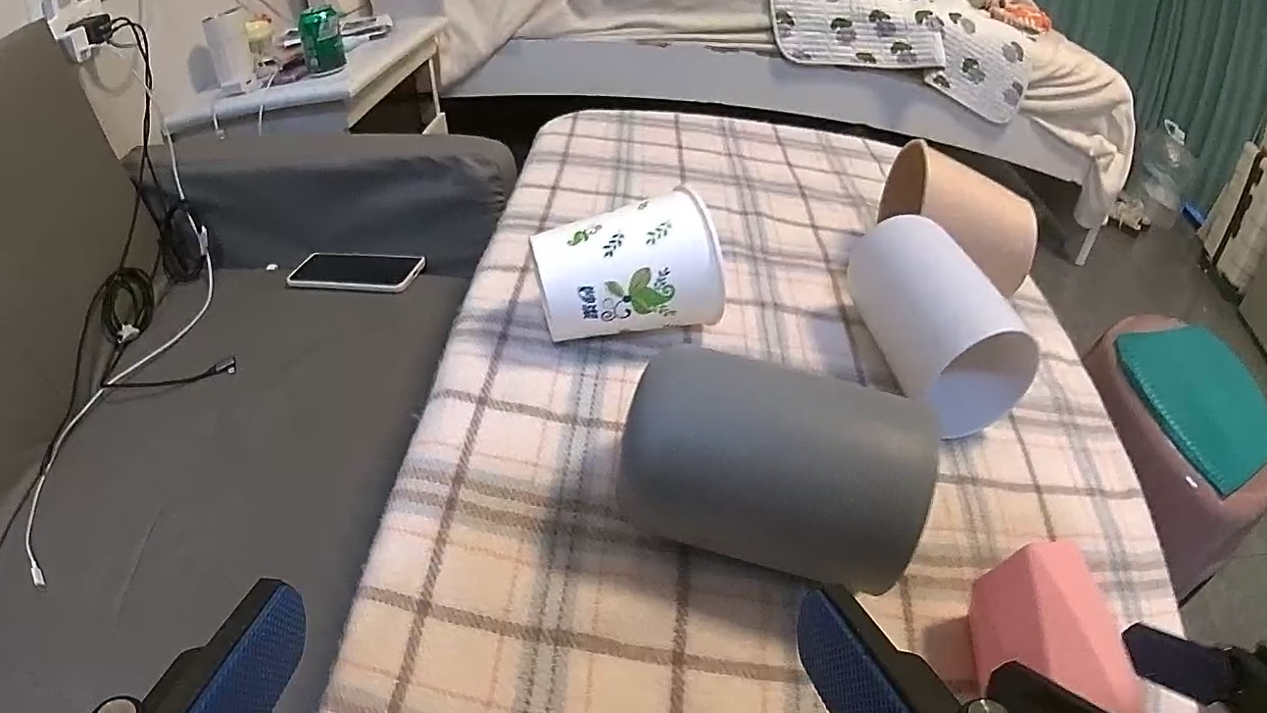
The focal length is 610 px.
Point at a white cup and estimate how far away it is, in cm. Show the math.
Location: (633, 268)
Edge pixels: (539, 286), (720, 250)
Size in pixels = sqrt((720 - 539)^2 + (286 - 250)^2) = 185 px
Physical size: about 8.2 cm
Depth = focal length * physical size / size in pixels = 610 * 8.2 / 185 = 27.0 cm
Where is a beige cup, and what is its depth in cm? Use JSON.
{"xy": [993, 224], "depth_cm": 26.8}
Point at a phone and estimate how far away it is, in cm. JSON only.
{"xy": [366, 273], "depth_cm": 67.7}
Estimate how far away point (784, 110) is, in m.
1.143
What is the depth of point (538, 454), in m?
0.254
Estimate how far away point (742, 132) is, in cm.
48.1
